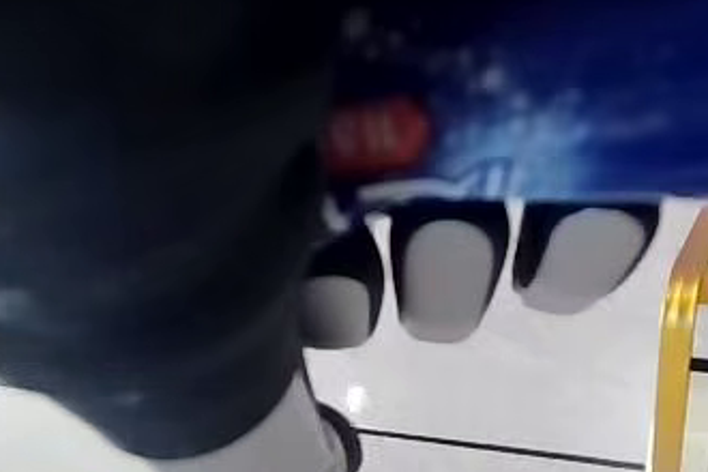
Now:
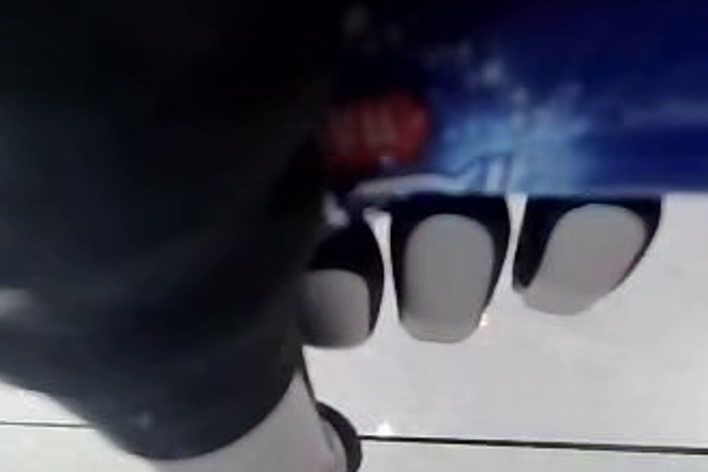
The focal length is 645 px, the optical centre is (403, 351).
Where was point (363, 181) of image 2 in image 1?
on the gripper
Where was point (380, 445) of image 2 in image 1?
hidden
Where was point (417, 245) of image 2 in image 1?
on the gripper
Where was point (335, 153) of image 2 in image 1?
on the gripper
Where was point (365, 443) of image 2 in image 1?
hidden
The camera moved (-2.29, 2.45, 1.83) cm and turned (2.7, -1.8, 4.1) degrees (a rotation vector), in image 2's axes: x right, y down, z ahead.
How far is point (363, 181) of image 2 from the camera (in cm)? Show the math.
Same point in image 1: it moves with the camera, so can't triangulate
Depth by eye ≈ 8.7 cm
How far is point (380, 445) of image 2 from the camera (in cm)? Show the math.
Same point in image 1: hidden, so can't triangulate
Depth by eye ≈ 58.3 cm
